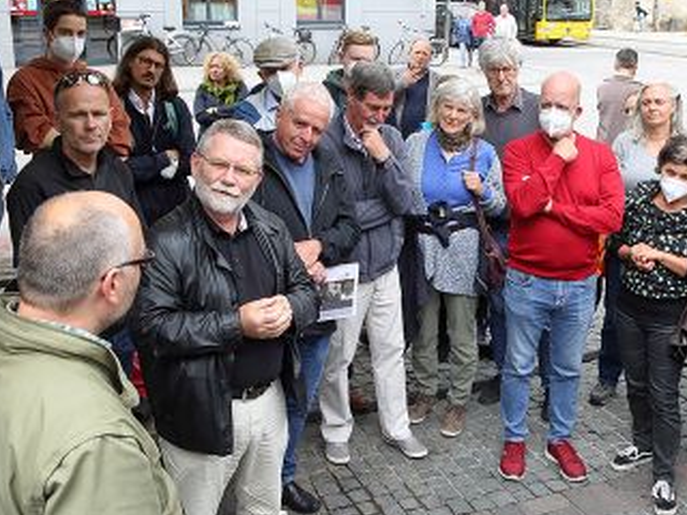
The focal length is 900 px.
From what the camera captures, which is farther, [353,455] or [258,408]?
[353,455]

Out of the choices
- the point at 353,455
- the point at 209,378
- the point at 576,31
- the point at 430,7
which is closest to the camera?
the point at 209,378

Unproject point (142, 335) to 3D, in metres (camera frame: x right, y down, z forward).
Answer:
(-0.65, 0.26, 3.01)

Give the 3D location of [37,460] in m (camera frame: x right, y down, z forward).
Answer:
(-0.61, 0.41, 1.87)

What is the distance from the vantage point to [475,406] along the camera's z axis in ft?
18.3

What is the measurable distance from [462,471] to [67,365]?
321 cm

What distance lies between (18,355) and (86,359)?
14 centimetres

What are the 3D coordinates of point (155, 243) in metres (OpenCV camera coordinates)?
(-0.62, -0.05, 3.09)

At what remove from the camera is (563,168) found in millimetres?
4396

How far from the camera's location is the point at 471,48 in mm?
30970

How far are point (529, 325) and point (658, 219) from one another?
2.78 ft

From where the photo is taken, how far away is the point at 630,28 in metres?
49.1

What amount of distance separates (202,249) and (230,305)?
0.70ft

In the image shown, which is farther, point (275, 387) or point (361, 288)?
point (361, 288)

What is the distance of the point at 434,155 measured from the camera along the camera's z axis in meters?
4.91

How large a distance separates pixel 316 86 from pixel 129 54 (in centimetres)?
188

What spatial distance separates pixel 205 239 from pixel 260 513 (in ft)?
3.55

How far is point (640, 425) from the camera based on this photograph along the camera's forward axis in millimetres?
4751

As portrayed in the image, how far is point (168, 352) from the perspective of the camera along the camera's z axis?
9.77ft

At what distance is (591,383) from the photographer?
5.94 metres

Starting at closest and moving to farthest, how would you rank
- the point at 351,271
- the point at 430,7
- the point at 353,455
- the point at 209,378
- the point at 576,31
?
1. the point at 209,378
2. the point at 351,271
3. the point at 353,455
4. the point at 430,7
5. the point at 576,31

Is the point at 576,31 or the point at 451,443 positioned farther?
the point at 576,31

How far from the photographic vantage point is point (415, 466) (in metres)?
4.85
